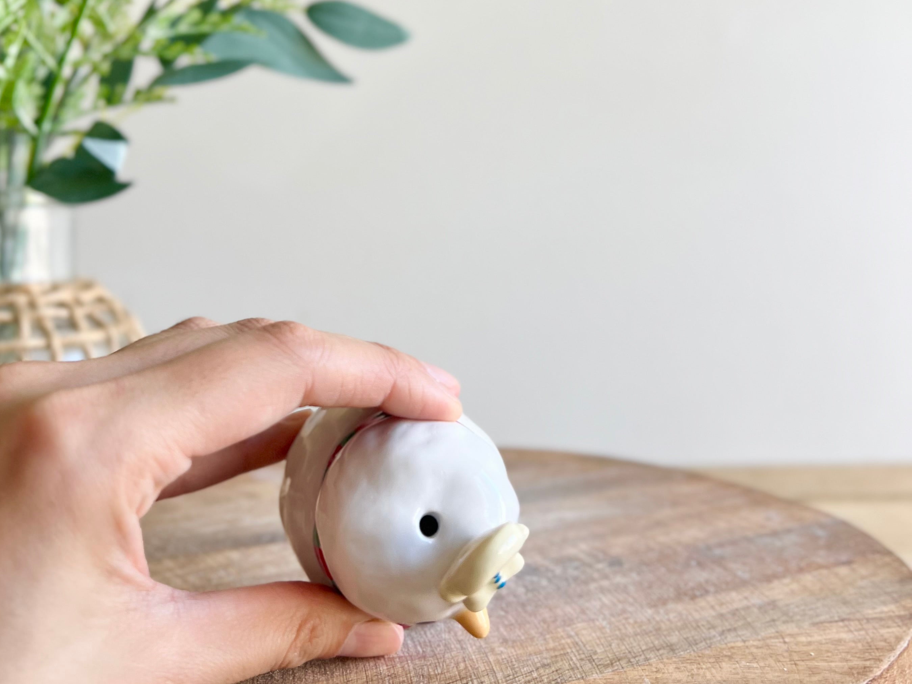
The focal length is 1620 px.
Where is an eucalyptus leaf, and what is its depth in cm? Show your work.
Position in the image: (272, 47)
Endpoints: (212, 34), (348, 77)
Span in pixels = sqrt((348 - 212)^2 + (77 - 34)^2) = 143 px
Actual span: about 5.2 cm
Depth = focal length * actual span / span in pixels = 1620 * 5.2 / 143 = 58.9 cm
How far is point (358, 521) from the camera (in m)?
0.405
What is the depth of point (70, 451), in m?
0.365
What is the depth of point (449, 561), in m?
0.402
